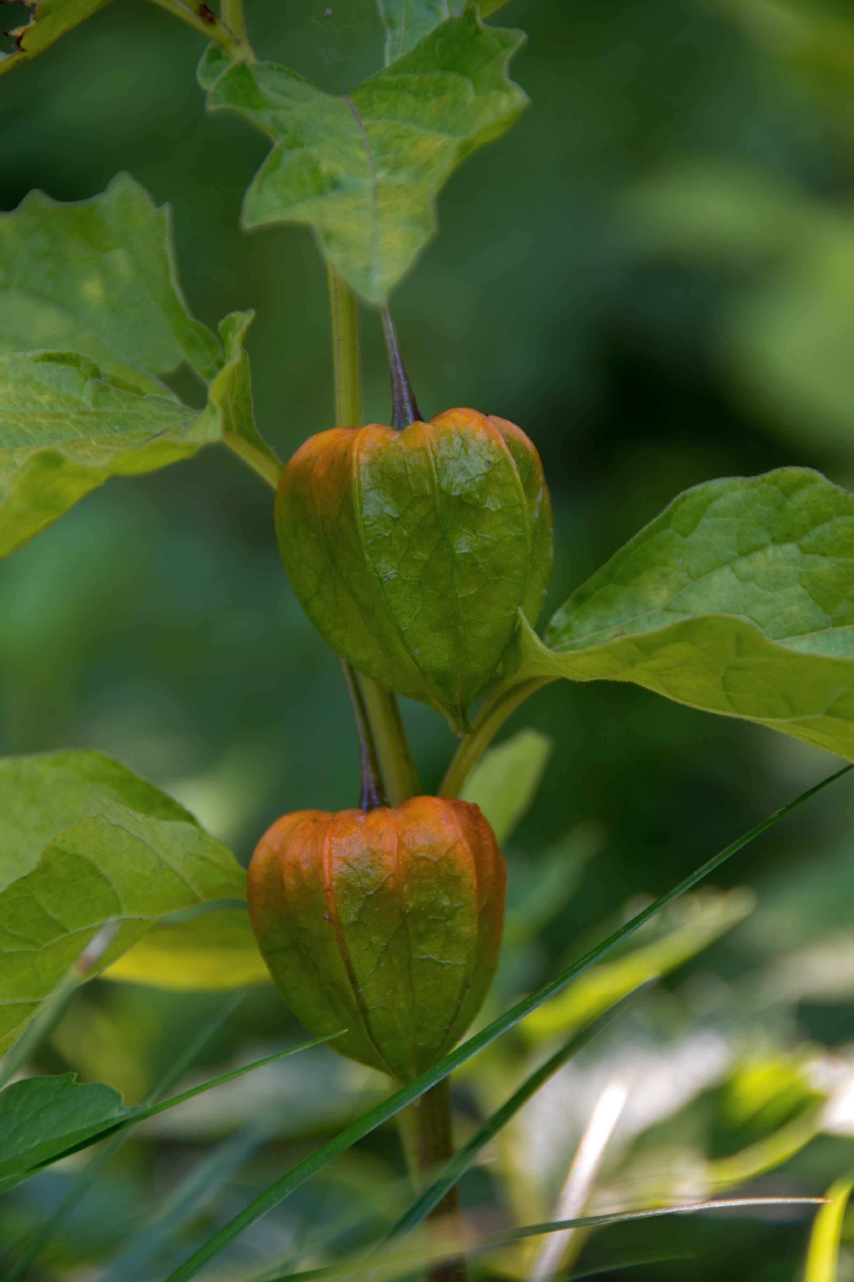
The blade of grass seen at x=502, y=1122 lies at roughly 0.27m from the camera.
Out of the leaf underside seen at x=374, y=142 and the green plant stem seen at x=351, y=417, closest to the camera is the leaf underside.
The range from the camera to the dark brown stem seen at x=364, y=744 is 0.29m.
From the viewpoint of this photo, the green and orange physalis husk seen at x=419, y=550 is 0.26m away.
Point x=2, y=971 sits 0.25m from the camera.
